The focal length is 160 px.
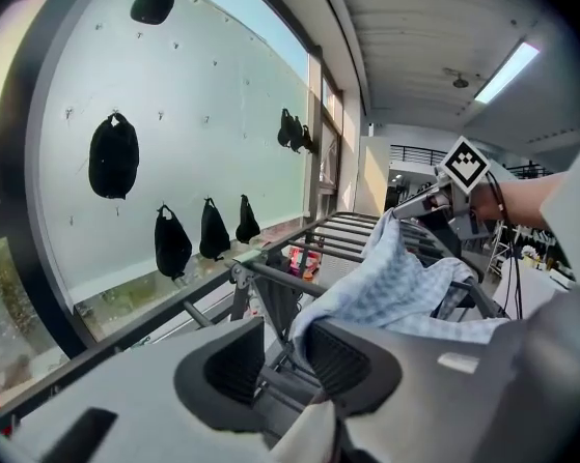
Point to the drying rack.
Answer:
(280, 281)

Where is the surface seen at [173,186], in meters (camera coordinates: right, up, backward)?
(-0.414, 0.166, -0.477)

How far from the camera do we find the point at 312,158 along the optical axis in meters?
1.398

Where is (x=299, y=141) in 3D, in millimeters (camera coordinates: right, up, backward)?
(77, 721, -1168)

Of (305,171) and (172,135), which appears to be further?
(305,171)

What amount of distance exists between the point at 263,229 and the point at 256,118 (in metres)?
0.658

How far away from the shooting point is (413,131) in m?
5.354

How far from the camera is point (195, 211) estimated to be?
22.60 inches

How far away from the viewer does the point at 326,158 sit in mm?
1928

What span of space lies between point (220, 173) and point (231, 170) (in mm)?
70

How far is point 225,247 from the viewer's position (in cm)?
70.3

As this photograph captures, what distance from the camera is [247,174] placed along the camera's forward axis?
0.798m

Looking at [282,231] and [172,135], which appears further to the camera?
[282,231]

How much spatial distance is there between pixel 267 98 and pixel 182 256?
3.203 feet

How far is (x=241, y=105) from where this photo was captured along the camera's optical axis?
0.650m

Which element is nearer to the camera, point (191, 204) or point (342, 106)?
point (191, 204)

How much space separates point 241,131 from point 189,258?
65.0 centimetres

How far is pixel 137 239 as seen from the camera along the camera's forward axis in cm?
38.8
